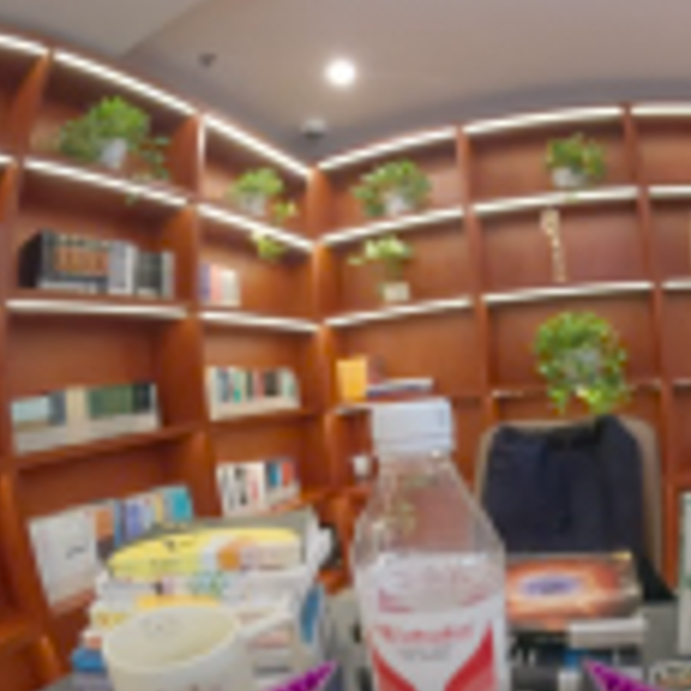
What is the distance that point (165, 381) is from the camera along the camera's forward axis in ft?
6.32

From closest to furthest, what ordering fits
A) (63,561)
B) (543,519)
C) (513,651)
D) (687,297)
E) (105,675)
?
(513,651) → (105,675) → (543,519) → (63,561) → (687,297)

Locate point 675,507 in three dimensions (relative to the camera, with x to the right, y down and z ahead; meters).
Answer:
(1.375, 0.638, 1.809)

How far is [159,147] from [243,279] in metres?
0.89

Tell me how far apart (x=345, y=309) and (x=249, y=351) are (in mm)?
557

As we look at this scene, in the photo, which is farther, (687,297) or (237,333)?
(237,333)

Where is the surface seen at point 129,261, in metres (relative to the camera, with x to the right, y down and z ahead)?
(-0.771, -0.327, 1.735)

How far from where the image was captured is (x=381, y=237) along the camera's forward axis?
2569 millimetres

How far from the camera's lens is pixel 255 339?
2.48m

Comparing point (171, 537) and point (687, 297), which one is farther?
point (687, 297)

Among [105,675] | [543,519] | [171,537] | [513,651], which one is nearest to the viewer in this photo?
[513,651]

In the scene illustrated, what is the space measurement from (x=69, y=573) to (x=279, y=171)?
207.4cm

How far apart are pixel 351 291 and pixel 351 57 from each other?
1.19 m

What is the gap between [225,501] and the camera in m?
2.08

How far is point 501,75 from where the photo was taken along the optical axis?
2.12 metres

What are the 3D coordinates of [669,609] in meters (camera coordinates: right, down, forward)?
(0.303, 0.242, 0.381)

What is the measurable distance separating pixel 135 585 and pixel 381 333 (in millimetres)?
2217

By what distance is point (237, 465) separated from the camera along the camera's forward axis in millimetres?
2205

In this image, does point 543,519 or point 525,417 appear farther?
point 525,417

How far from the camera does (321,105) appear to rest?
2398mm

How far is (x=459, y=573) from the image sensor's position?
16.5cm

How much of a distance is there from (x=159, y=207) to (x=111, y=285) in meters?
0.39

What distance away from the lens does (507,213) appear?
226.8 centimetres
